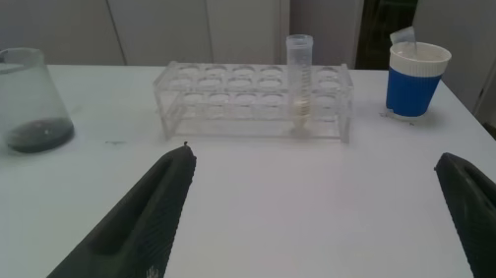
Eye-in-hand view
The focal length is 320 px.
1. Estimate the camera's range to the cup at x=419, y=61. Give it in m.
Maybe 0.395 metres.
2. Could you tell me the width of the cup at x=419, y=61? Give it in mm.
Approximately 62 millimetres.
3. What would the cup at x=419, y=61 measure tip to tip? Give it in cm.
10.3 centimetres or so.
